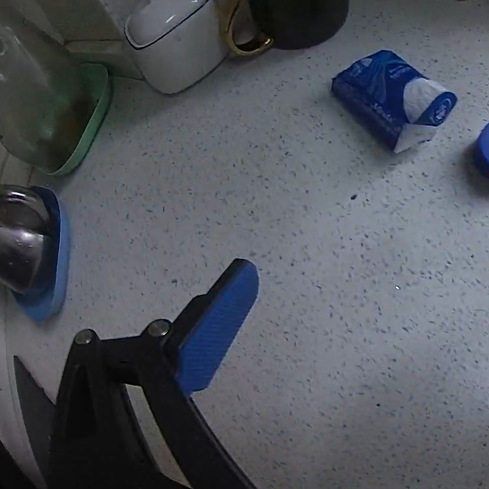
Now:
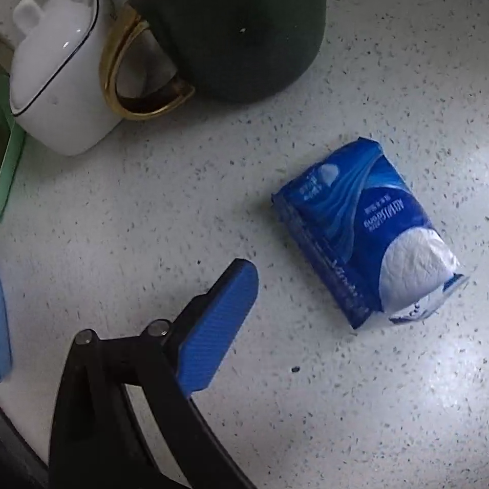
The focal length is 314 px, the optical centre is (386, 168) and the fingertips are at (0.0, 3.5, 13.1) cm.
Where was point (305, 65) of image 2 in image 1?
[340, 25]
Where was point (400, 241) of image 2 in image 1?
[412, 83]
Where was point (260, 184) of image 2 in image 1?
[321, 86]
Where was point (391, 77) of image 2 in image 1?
[393, 27]
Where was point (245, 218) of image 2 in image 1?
[313, 105]
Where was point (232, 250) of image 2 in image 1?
[304, 124]
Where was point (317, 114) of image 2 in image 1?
[351, 49]
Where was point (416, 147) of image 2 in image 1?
[414, 59]
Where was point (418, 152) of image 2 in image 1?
[417, 62]
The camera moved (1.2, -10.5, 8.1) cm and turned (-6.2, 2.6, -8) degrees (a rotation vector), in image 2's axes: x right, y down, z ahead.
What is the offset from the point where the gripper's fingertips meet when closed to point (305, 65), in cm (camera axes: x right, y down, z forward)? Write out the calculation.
Match in image 1: (340, 25)
Lens distortion: too large to triangulate
Estimated depth: about 15.5 cm
Right of the camera: about -4.3 cm
Down from the camera: about -5.4 cm
Offset = (right, down, depth) - fingertips = (-4.3, -5.4, 15.5) - (0.0, 3.5, 13.1) = (-4.3, -8.9, 2.4) cm
Between the fingers? no
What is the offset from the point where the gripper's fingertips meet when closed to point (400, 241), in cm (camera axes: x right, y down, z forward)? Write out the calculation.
Match in image 1: (412, 83)
Lens distortion: small
With the camera's turn undone = (412, 83) rotated by (6.2, -2.6, 8) degrees = (413, 49)
Disparity in y = 49 - 241 = -192 px
Pixels from centre = 49 - 168 = -119 px
Depth = (focal length * move down - pixels from centre * move ahead) / disparity = (314 * (-10.5) - (-119) * 8.1) / (-192) = (-3297 - (-963.9)) / (-192) = -2333.1 / (-192) = 12.2 cm
Right of the camera = (x - centre x) * depth / focal length = (400 - 386) * 12.2 / 314 = 0.5 cm
Down from the camera = (y - centre y) * depth / focal length = (241 - 168) * 12.2 / 314 = 2.8 cm
Offset = (right, down, depth) - fingertips = (0.5, 2.8, 12.2) - (0.0, 3.5, 13.1) = (0.5, -0.7, -0.9) cm
Between the fingers? yes
